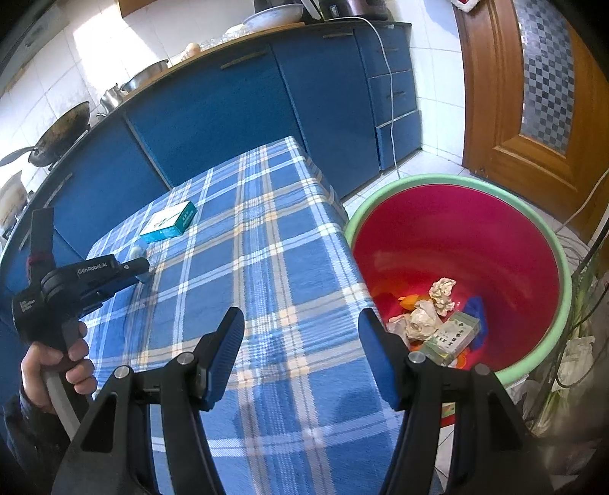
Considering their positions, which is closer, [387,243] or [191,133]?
[387,243]

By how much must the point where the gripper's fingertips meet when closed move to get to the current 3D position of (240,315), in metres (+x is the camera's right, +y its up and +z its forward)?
(-0.033, 0.004, -0.015)

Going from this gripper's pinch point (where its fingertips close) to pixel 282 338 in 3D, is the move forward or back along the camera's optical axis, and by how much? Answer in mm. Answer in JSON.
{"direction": "forward", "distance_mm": 19}

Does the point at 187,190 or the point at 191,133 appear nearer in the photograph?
the point at 187,190

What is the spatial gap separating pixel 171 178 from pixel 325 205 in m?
0.549

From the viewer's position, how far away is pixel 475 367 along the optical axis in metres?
0.061

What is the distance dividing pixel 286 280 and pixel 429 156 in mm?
1324

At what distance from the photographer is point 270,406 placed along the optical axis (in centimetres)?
11.8

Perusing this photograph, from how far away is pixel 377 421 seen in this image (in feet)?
0.315

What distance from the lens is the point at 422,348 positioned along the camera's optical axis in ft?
0.980

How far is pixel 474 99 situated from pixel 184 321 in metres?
1.215

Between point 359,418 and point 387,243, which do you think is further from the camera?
point 387,243

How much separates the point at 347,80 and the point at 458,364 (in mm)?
927

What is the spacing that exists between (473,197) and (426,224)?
78 millimetres

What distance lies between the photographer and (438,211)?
0.876 feet

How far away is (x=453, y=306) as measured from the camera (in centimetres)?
35.4

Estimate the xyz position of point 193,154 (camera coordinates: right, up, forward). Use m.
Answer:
(-0.307, 0.276, 0.571)

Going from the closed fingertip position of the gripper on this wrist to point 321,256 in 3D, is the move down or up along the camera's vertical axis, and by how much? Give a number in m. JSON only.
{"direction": "up", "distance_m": 0.033}

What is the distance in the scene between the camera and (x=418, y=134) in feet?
3.548

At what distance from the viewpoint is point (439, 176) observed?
0.241 m

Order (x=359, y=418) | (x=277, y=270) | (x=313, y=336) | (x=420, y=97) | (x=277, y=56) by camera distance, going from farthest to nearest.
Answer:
1. (x=420, y=97)
2. (x=277, y=56)
3. (x=277, y=270)
4. (x=313, y=336)
5. (x=359, y=418)

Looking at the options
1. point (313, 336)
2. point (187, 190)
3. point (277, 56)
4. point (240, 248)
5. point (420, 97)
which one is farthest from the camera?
point (420, 97)

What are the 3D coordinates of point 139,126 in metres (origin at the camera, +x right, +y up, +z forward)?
(-0.424, 0.326, 0.435)

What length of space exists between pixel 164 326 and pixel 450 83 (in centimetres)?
133.3

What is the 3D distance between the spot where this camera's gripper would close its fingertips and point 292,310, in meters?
0.032

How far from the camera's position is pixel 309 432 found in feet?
0.337

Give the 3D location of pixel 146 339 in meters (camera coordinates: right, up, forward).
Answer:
(-0.154, -0.086, 0.181)
